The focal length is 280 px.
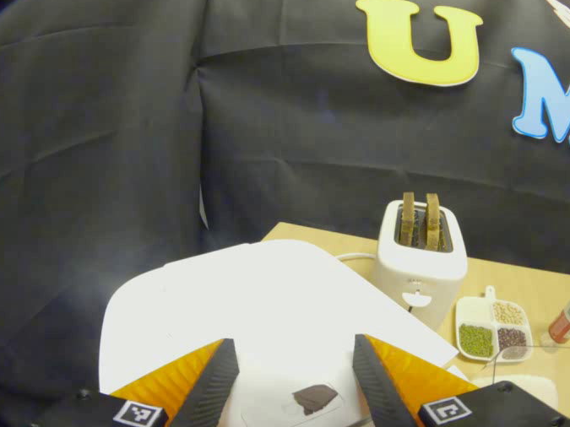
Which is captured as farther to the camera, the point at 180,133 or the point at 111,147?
the point at 180,133

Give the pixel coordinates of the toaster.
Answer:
[422, 257]

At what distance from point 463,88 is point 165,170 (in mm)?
725

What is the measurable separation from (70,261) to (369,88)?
79.8 cm

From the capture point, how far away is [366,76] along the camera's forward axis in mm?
486

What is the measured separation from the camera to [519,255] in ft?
1.544

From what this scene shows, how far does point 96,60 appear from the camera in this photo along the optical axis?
1.322 ft

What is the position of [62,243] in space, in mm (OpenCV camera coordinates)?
(-504, 66, 453)

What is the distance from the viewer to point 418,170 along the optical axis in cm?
52.7

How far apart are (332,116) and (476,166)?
13.41 inches

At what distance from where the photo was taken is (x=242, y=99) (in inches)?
24.59

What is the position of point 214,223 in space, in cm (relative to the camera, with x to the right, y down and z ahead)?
(-22.9, 3.4, 84.6)

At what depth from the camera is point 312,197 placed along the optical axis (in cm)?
66.2

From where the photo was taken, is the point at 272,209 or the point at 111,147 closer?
the point at 111,147

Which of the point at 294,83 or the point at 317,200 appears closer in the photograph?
the point at 294,83

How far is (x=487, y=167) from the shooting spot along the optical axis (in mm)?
448

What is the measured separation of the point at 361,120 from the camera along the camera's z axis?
1.750 feet

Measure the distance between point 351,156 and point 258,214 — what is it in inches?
12.63
